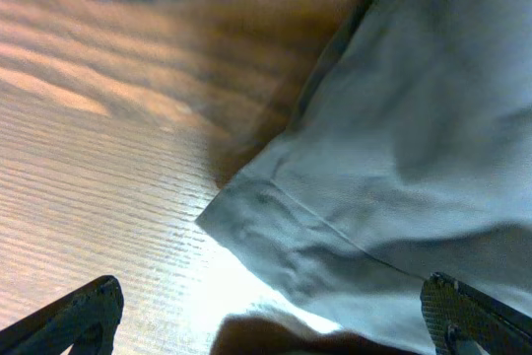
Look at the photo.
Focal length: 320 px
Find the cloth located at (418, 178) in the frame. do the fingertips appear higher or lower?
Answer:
The fingertips are lower in the frame.
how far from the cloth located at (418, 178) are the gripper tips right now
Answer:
I estimate 0.087 m.
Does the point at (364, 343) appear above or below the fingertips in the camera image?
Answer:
The point at (364, 343) appears below the fingertips in the camera image.
